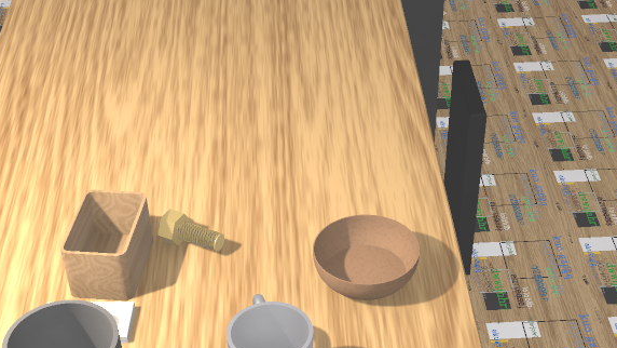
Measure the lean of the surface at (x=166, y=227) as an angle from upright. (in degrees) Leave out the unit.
31
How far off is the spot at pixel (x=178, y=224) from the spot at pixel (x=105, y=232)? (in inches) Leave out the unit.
3.4
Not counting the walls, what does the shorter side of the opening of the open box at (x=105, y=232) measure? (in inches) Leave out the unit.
2.3
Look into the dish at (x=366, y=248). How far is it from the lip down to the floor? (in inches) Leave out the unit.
1.2
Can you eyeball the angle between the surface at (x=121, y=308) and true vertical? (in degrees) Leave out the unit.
90
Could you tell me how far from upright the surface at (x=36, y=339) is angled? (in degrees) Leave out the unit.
0
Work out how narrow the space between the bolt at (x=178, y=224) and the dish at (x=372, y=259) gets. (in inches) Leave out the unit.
3.9
